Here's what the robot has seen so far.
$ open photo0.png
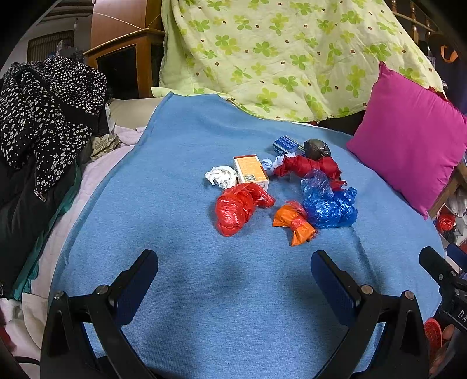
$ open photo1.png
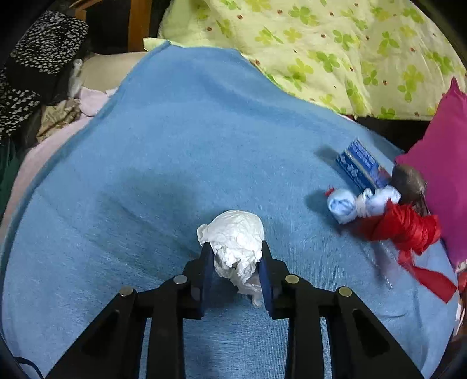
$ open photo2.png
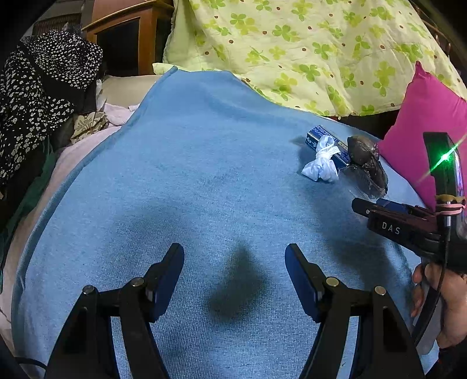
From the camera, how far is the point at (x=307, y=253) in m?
0.172
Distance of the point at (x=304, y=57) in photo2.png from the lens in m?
0.577
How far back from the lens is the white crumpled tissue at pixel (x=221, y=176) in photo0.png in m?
0.318
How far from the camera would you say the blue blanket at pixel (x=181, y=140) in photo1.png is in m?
0.204
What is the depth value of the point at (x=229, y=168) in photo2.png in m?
0.253
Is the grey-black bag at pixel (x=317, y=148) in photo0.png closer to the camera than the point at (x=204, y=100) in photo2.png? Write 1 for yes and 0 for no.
1
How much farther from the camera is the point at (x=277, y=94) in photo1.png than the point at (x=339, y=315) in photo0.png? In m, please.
0.292
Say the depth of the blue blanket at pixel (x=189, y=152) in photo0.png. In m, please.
0.437
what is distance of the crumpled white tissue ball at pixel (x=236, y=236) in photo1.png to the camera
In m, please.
0.102
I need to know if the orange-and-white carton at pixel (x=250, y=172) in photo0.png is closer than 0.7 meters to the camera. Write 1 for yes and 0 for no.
1
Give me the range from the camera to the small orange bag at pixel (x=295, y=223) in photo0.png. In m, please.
0.259
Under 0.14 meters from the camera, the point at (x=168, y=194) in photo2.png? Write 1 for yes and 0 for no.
0
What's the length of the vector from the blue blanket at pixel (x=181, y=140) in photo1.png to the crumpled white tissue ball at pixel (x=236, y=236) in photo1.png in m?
0.154
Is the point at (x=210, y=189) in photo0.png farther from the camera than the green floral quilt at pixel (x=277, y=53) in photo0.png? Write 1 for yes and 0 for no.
0
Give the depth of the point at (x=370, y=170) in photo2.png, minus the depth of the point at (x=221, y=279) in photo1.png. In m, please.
0.094
